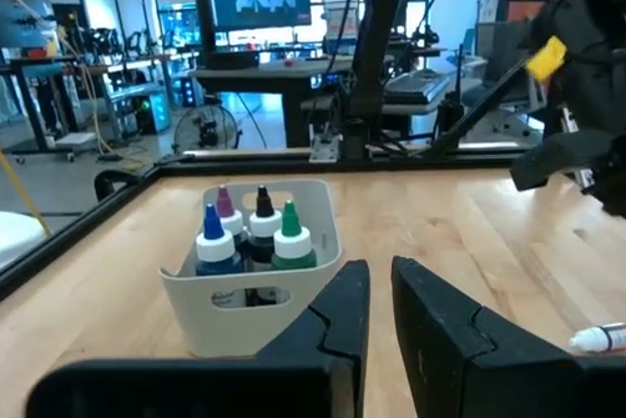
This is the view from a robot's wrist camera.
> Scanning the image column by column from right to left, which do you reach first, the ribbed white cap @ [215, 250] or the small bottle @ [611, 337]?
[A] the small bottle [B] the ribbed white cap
A
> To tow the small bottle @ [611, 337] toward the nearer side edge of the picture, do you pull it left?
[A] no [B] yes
A
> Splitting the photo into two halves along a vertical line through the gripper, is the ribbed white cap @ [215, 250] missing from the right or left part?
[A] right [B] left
A
